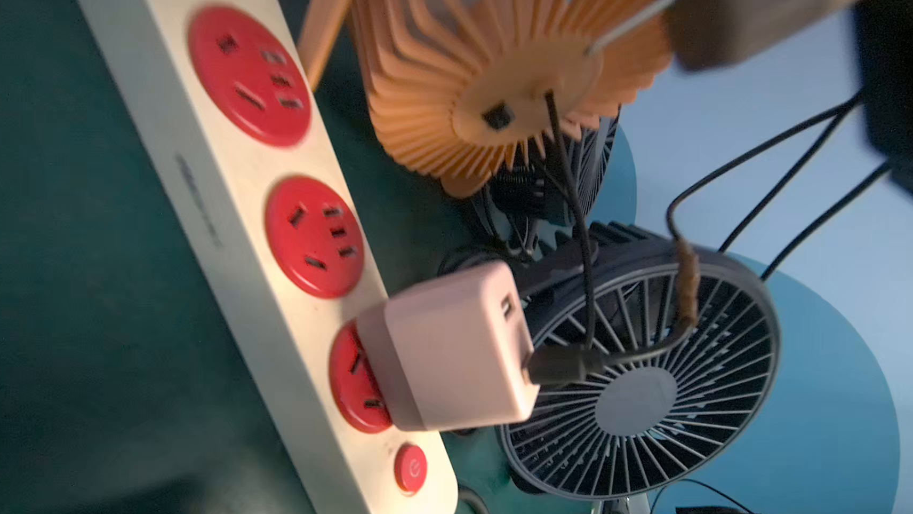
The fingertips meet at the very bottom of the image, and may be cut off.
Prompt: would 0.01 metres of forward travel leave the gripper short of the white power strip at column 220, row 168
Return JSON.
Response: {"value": true}

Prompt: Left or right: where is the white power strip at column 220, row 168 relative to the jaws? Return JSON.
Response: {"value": "left"}

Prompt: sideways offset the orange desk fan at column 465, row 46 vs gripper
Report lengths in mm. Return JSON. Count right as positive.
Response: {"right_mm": 13}

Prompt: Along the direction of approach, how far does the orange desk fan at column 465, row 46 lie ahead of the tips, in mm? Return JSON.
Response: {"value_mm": 69}

